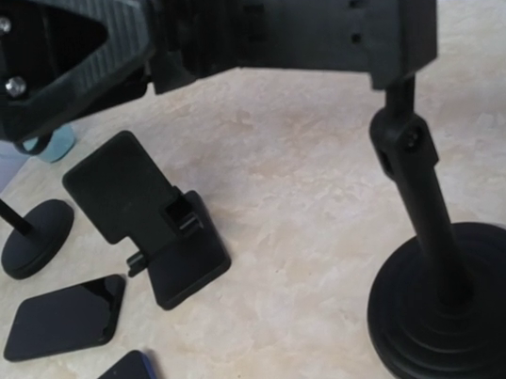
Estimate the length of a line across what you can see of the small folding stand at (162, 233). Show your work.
Real size ≈ 13.4 cm
Edges: (100, 148), (201, 287)
Size in pixels = √((201 - 100)² + (287 - 148)²) = 172 px
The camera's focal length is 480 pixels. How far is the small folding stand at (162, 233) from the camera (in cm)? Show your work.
Distance = focal length × real size / size in pixels = 480 × 13.4 / 172 = 37.4 cm
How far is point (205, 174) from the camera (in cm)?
47.8
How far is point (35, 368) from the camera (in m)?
0.408
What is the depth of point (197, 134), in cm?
53.8
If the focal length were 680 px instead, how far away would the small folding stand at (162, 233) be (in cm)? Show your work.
Distance = focal length × real size / size in pixels = 680 × 13.4 / 172 = 53.0 cm
